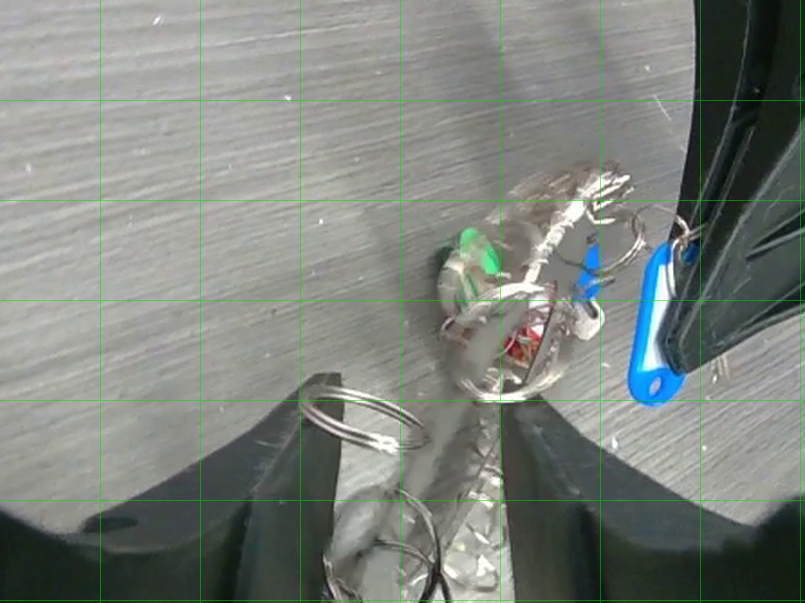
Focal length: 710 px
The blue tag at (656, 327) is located 8.2 cm from the end effector's fingertips.
